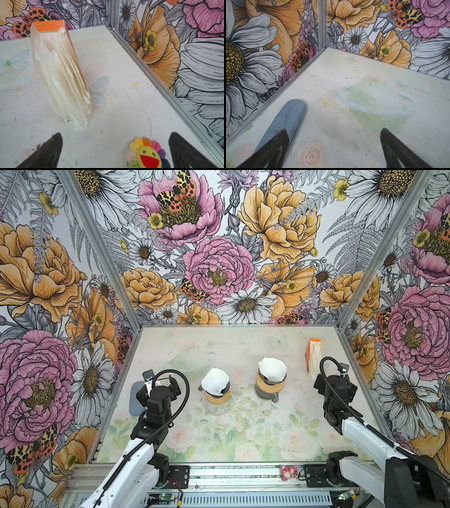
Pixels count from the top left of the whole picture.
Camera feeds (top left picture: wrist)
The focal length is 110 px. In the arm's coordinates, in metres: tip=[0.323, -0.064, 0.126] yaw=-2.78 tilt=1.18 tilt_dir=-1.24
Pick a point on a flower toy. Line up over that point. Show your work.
Flower toy: pixel (146, 154)
Spot straight below the gripper: (109, 158)
Gap right in the picture ≈ 0.060 m
Gap up in the picture ≈ 0.002 m
Picture right, in the arm's axes = (cos(yaw), sin(yaw)) = (cos(-2.78), sin(-2.78)) = (-0.935, -0.354)
Picture up, in the arm's axes = (-sin(yaw), cos(yaw)) = (0.354, -0.935)
Move = gap right × picture right + gap up × picture up = 0.060 × (-0.935, -0.354) + 0.002 × (0.354, -0.935) = (-0.055, -0.023) m
New position = tip + move = (0.323, -0.064) + (-0.055, -0.023) = (0.268, -0.087) m
Length of the move = √((-0.055)² + (-0.023)²) = 0.060 m
Lined up before moving (within 0.02 m)? 0.060 ≥ 0.02, so no
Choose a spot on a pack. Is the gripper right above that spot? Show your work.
Pack: pixel (61, 78)
Spot straight below the gripper: (109, 158)
Gap right in the picture ≈ -0.082 m
Gap up in the picture ≈ 0.088 m
Picture right, in the arm's axes = (cos(yaw), sin(yaw)) = (cos(-2.78), sin(-2.78)) = (-0.935, -0.354)
Picture up, in the arm's axes = (-sin(yaw), cos(yaw)) = (0.354, -0.935)
Move = gap right × picture right + gap up × picture up = -0.082 × (-0.935, -0.354) + 0.088 × (0.354, -0.935) = (0.108, -0.053) m
New position = tip + move = (0.323, -0.064) + (0.108, -0.053) = (0.431, -0.117) m
Length of the move = √(0.108² + (-0.053)²) = 0.120 m
Lined up (within 0.02 m)? 0.120 ≥ 0.02, so no
